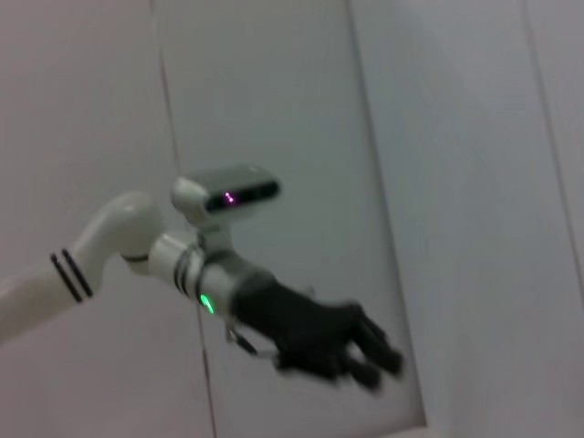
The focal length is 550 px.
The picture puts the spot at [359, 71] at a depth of 98.2 cm.
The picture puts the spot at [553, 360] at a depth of 69.8 cm.
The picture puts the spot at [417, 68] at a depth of 86.3 cm.
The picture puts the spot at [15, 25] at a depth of 83.0 cm.
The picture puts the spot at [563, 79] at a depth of 62.5 cm.
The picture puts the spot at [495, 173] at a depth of 74.3 cm.
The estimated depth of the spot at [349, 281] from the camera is 97.8 cm.
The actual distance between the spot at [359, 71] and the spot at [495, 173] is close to 34.8 cm.
